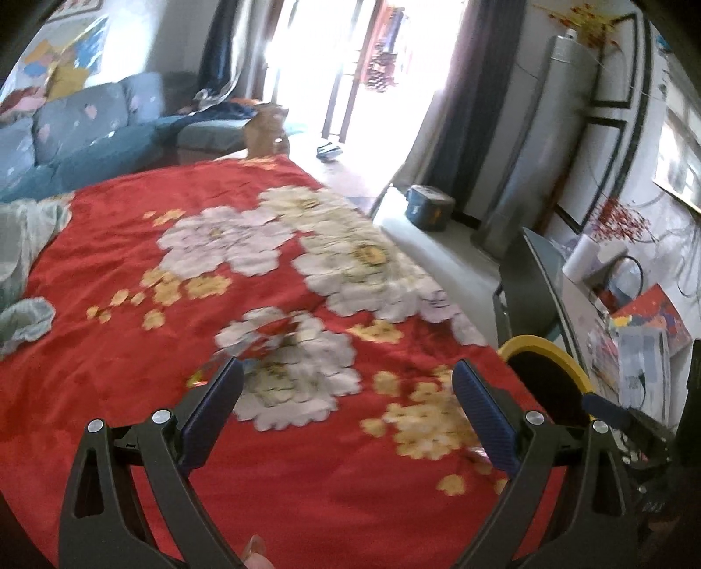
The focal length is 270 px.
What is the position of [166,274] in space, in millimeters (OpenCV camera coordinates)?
(-184, -13, 228)

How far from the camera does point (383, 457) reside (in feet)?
0.505

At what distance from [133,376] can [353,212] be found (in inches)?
13.77

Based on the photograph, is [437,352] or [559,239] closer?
[437,352]

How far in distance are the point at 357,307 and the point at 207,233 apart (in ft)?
0.665

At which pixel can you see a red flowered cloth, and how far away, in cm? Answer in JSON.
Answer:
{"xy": [175, 358], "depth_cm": 17.0}

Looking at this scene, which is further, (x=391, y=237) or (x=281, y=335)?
(x=391, y=237)

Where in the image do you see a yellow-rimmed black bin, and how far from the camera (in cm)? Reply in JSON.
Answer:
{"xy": [547, 372], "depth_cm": 37.3}

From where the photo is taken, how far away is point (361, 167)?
119.4 cm

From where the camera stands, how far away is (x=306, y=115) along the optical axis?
2.203 m

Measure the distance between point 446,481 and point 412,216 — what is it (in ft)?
6.029

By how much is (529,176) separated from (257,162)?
5.518 ft

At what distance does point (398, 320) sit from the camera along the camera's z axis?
258 millimetres

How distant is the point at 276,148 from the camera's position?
2.893 ft

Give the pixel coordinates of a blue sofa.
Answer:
(65,145)

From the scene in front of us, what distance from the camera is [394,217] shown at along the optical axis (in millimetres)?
1859

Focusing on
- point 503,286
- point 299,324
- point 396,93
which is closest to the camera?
point 299,324

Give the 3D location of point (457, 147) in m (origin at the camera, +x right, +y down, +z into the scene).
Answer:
(0.789, -1.016, 1.648)

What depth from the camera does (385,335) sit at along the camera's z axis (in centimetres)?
24.1

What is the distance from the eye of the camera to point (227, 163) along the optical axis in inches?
19.20
